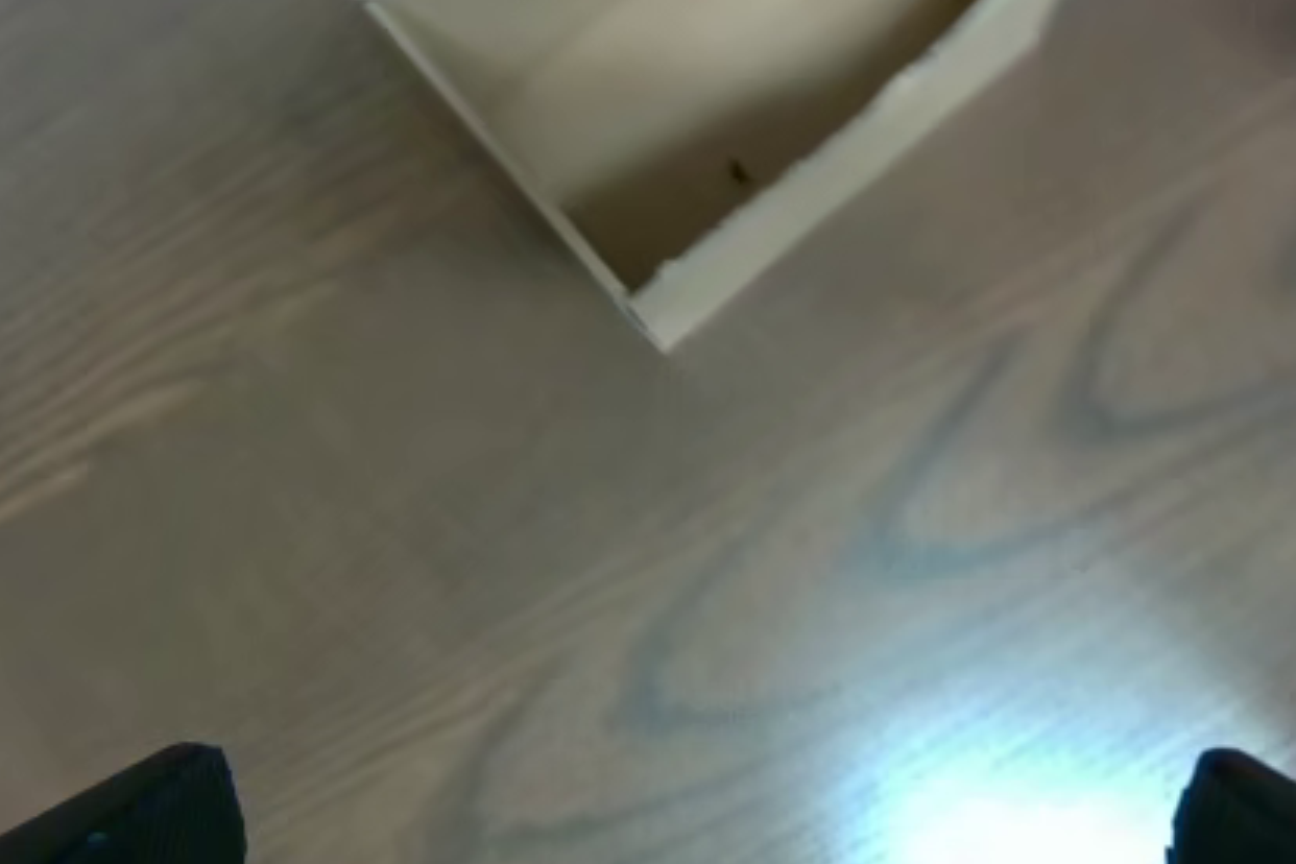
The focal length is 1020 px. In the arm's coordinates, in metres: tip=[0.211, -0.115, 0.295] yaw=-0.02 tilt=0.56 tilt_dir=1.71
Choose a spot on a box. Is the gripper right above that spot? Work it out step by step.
Box: at (699, 39)
Going straight down, the gripper lands at: (768, 605)
Offset right in the picture ~ -0.028 m
Offset up in the picture ~ 0.230 m
Picture right, in the arm's axes = (cos(yaw), sin(yaw)) = (cos(-0.02), sin(-0.02)) = (1.000, -0.020)
Picture up, in the arm's axes = (-sin(yaw), cos(yaw)) = (0.020, 1.000)
Move = offset right * picture right + offset up * picture up = -0.028 * (1.000, -0.020) + 0.230 * (0.020, 1.000) = (-0.023, 0.231) m
Goal = tip + move = (0.211, -0.115) + (-0.023, 0.231) = (0.188, 0.116) m
Distance to move = sqrt((-0.023)**2 + 0.231**2) = 0.232 m
Lined up (within 0.02 m)? 0.232 >= 0.02, so no
